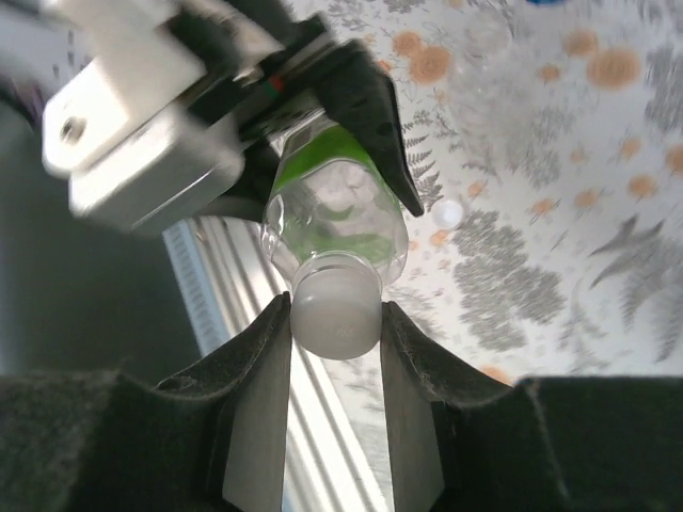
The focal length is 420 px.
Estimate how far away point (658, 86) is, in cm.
36.5
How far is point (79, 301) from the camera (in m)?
0.577
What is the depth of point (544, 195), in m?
0.381
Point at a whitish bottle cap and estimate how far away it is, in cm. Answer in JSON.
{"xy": [333, 319], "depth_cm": 13.4}
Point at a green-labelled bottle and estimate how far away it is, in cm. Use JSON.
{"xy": [335, 220], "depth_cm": 16.7}
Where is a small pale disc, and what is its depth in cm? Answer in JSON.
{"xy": [446, 213], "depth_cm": 41.1}
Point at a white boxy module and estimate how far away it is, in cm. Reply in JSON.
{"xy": [133, 144], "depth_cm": 10.0}
